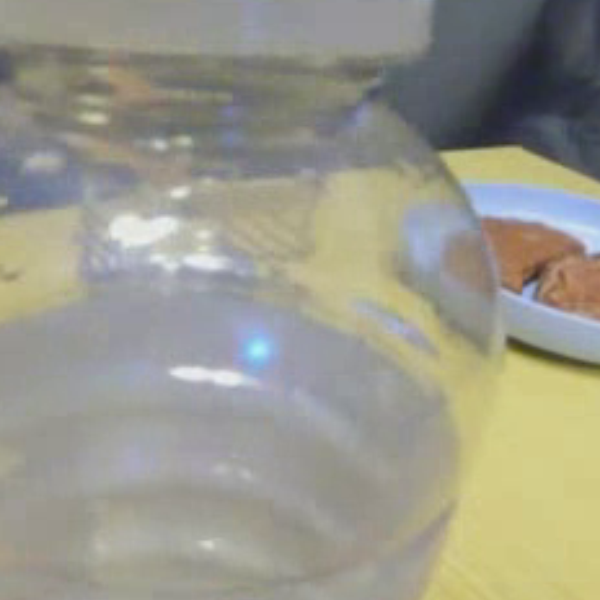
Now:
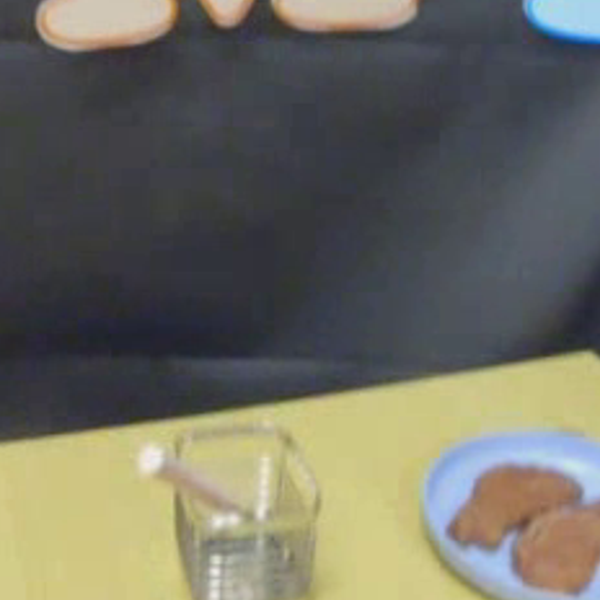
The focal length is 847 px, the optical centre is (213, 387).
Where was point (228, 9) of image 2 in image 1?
out of view
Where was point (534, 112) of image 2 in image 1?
out of view
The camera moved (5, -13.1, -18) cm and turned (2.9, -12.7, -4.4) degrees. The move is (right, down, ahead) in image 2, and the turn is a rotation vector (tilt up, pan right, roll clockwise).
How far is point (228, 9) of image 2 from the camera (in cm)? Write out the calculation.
Same point in image 1: out of view, so can't triangulate
Depth by eye: about 62.6 cm
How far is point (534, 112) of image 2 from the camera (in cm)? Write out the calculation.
Same point in image 1: out of view, so can't triangulate
Depth by eye: about 74.7 cm
